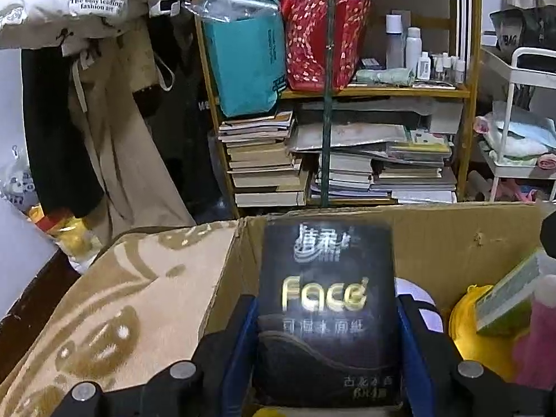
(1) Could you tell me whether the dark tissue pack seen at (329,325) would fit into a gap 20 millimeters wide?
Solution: nope
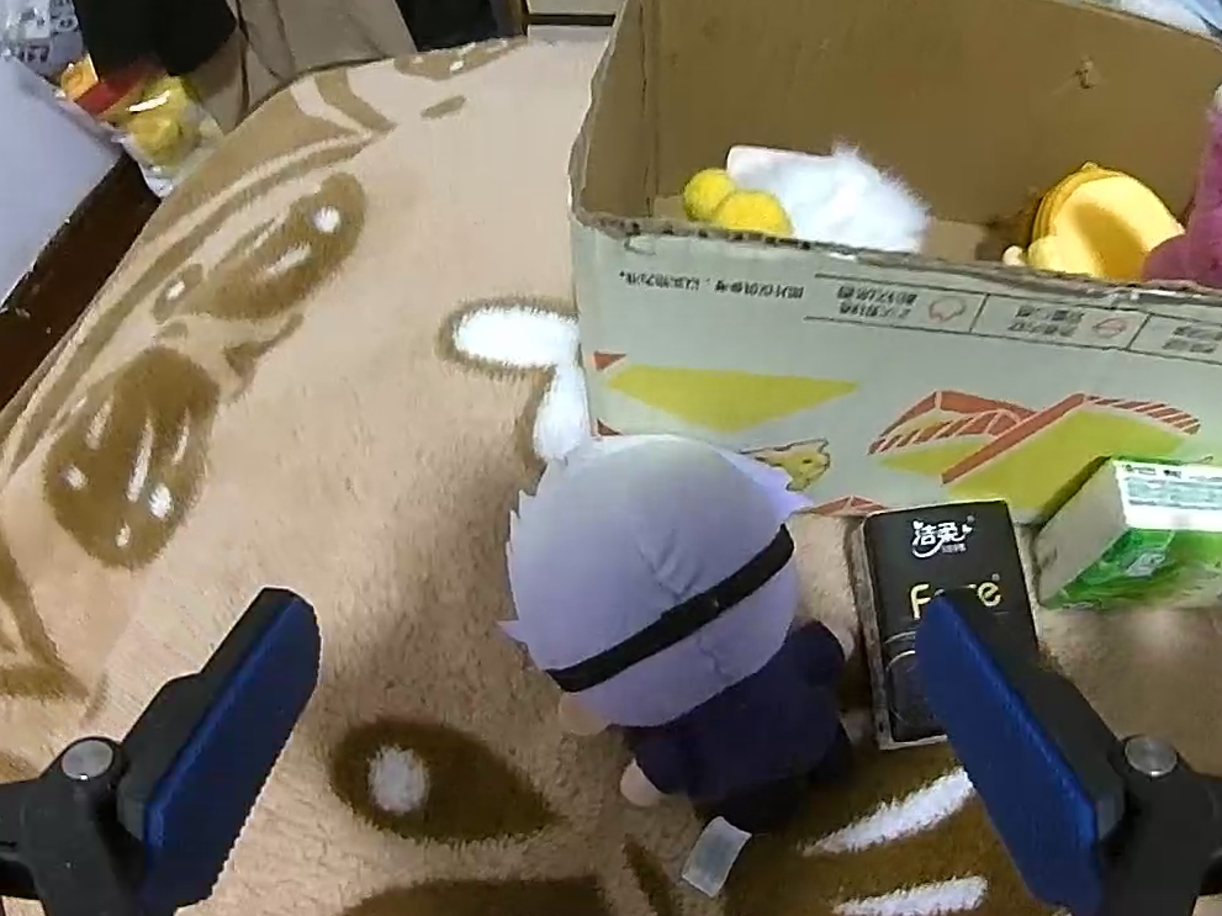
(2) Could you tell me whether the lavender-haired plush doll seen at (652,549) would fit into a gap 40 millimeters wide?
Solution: nope
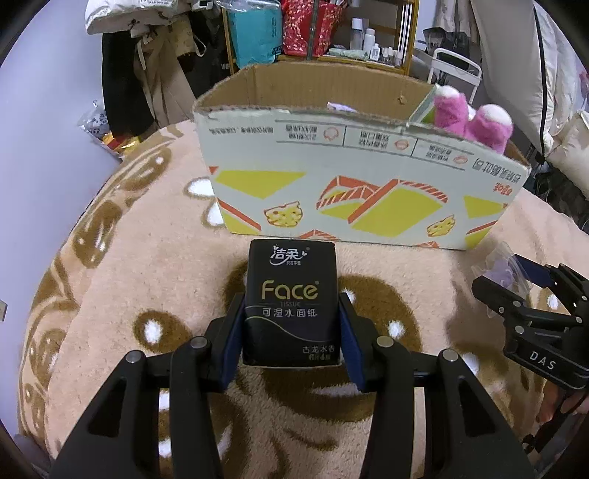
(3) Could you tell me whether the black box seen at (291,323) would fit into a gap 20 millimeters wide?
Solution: nope
